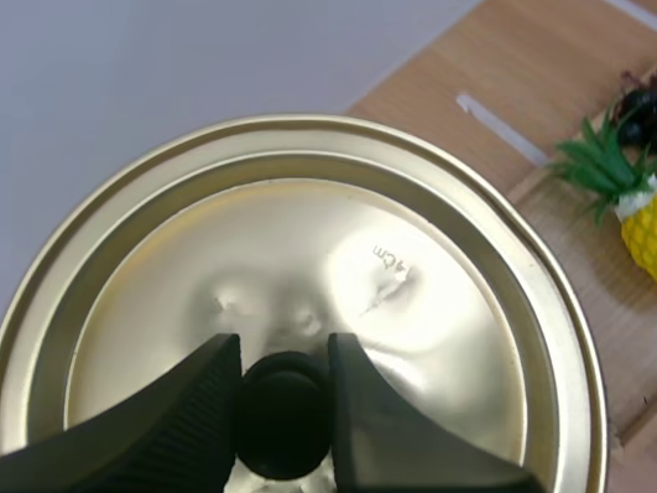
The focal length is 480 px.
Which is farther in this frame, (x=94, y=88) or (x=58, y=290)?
(x=94, y=88)

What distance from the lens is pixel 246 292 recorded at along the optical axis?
0.471ft

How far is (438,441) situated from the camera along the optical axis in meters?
0.068

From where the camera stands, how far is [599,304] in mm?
312

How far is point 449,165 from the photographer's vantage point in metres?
0.137

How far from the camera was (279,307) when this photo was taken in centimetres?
14.2

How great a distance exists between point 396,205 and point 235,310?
0.057m

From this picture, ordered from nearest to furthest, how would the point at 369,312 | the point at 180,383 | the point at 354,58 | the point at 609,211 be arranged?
the point at 180,383 → the point at 369,312 → the point at 609,211 → the point at 354,58

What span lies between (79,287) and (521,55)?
1.263ft

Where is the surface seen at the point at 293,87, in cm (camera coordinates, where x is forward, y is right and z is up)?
(38.9, -2.8, 13.0)

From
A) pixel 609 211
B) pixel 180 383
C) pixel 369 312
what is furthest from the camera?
pixel 609 211

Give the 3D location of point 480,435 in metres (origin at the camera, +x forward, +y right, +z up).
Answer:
(0.133, 0.042, -0.052)

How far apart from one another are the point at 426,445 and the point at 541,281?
0.082 meters

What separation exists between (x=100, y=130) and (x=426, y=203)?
0.319 metres

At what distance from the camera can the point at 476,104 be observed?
0.385 meters

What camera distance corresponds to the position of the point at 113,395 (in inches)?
5.62

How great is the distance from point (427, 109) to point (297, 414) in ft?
1.074

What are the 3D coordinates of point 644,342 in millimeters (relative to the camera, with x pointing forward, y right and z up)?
(301, 200, -61)

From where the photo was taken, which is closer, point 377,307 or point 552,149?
point 377,307

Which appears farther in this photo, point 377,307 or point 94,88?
point 94,88

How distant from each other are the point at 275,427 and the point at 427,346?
5.0 cm

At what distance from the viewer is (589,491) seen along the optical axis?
0.122 metres

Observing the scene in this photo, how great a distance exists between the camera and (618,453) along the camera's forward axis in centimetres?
27.0
